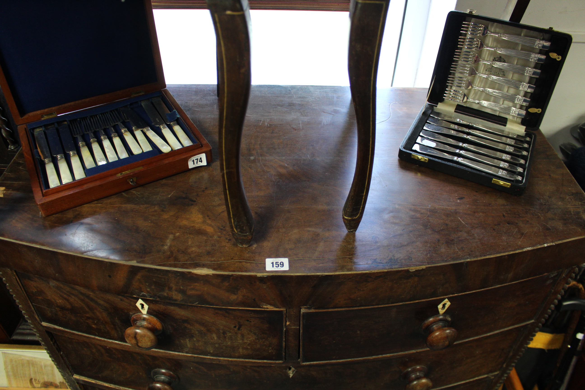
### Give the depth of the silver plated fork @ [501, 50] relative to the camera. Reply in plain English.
1000 millimeters.

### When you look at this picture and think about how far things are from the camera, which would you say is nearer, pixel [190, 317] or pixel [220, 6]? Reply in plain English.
That would be pixel [220, 6].

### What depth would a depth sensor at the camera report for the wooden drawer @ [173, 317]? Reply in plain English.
It's 897 millimeters away.

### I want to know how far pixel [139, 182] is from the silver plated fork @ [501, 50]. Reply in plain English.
733 millimeters or so.

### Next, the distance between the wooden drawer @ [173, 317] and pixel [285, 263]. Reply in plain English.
Best guess: 226 millimeters.

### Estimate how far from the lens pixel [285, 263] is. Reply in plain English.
About 843 millimeters.

